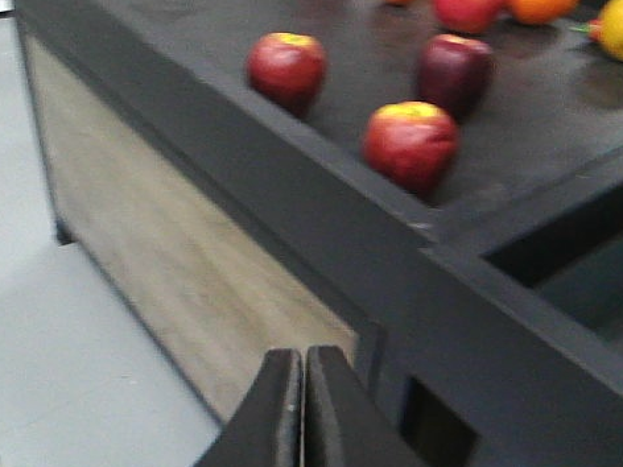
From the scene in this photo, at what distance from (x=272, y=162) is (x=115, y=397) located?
0.850m

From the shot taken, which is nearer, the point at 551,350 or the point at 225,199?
the point at 551,350

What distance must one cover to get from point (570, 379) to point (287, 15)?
756 mm

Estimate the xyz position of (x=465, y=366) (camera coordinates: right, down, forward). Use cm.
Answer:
(8.7, 7.5, 37.0)

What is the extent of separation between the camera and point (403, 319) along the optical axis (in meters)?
0.416

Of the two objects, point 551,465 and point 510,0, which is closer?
point 551,465

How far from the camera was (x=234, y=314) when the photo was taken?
30.22 inches

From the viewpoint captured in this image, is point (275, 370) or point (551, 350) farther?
point (551, 350)

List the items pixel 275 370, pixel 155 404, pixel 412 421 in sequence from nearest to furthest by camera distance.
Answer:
1. pixel 275 370
2. pixel 412 421
3. pixel 155 404

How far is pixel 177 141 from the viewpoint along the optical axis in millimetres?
677

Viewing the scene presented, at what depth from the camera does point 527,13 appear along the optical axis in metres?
0.924

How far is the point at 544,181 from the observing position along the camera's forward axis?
0.443 metres

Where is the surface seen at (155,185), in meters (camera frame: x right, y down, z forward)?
(-0.199, -0.062, 0.826)

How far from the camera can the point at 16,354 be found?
1.307 meters

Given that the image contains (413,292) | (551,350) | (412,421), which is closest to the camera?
(551,350)

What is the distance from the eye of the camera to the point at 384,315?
1.425 ft

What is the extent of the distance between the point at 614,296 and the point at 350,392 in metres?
0.445

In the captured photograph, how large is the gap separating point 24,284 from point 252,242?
3.163 ft

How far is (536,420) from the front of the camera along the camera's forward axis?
332 mm

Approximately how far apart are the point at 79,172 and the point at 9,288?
457 mm

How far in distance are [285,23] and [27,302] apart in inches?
34.06

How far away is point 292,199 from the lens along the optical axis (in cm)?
52.4

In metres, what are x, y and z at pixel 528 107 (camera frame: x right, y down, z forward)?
(0.241, -0.140, 0.730)
